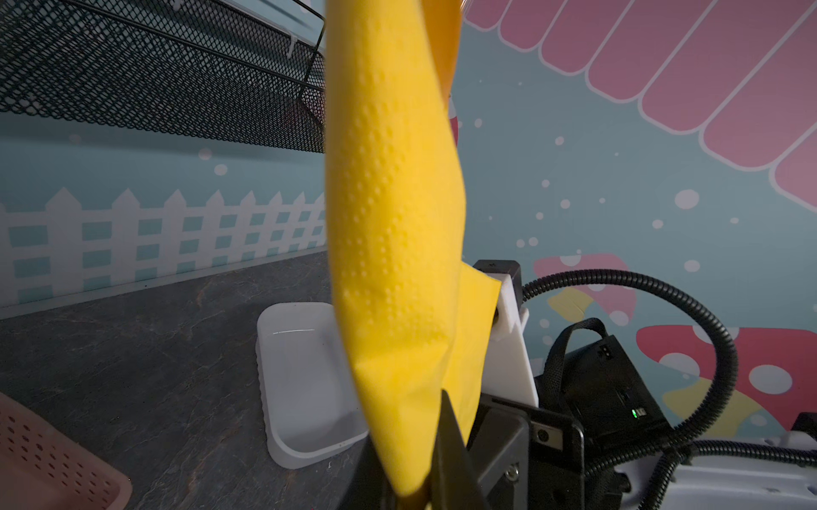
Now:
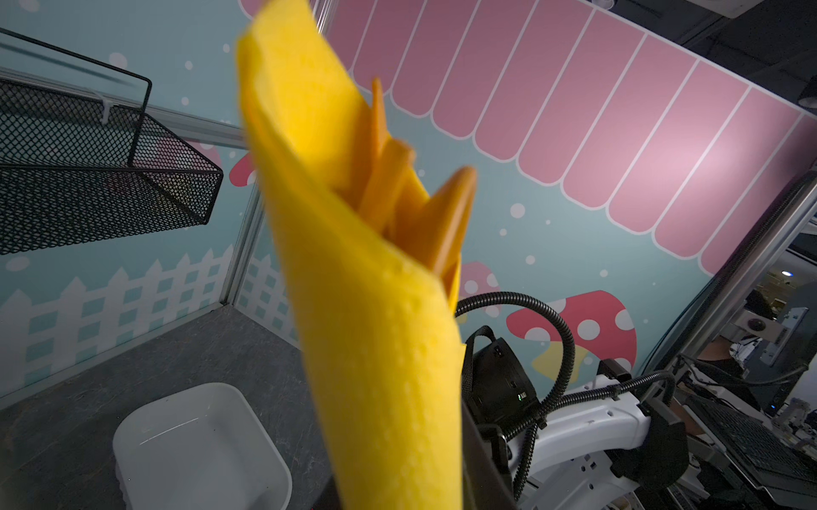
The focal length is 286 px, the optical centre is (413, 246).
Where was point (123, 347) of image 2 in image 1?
[270, 259]
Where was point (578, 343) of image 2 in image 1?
[746, 391]
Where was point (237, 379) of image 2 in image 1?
hidden
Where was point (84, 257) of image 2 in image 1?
[258, 175]
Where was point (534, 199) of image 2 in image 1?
[717, 188]
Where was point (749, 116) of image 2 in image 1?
out of view
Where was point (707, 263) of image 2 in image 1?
out of view
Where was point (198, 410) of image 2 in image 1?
[313, 323]
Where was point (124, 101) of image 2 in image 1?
[304, 40]
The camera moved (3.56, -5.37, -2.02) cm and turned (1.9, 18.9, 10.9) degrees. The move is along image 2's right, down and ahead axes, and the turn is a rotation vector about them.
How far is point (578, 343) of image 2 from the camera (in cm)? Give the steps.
In image 1: (746, 391)
Lens distortion: small
With the camera's turn undone = (746, 391) rotated by (-1.9, -18.9, -10.9) degrees = (599, 322)
Disparity in x = 599 - 578 = 21 px
Pixels from centre = 599 - 413 = 186 px
Depth = (focal length * move right - pixels from centre * move ahead) / disparity = (286 * 3.56 - 186 * (-2.02)) / 21 = (1018.16 - (-375.72)) / 21 = 1393.88 / 21 = 66.4 cm
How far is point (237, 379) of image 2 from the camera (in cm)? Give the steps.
In image 1: hidden, so can't triangulate
Depth by eye ≈ 60.3 cm
